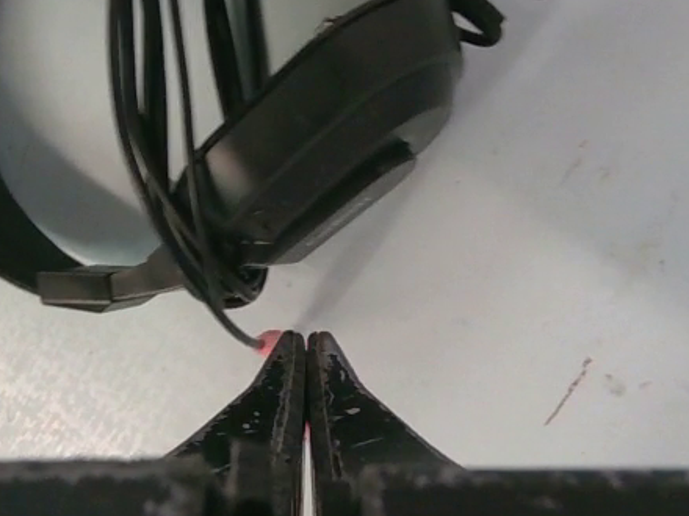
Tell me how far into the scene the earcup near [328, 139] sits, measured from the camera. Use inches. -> 6.2 inches
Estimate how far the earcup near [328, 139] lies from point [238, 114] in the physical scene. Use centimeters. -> 2.1 centimeters
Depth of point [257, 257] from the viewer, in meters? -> 0.179 meters
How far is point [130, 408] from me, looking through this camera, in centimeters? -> 24.0 centimeters
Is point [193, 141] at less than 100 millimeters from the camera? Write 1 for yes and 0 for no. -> 0
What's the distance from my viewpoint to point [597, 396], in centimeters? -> 21.8 centimeters
